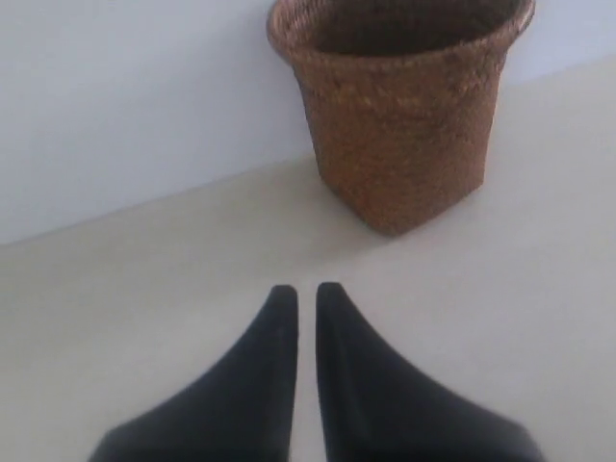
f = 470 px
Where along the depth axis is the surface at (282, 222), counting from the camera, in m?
0.601
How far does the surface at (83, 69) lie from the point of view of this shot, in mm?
523
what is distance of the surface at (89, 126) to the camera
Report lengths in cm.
56.7
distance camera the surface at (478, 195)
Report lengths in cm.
58.6
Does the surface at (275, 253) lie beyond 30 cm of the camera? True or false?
true
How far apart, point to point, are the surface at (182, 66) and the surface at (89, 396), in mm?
365
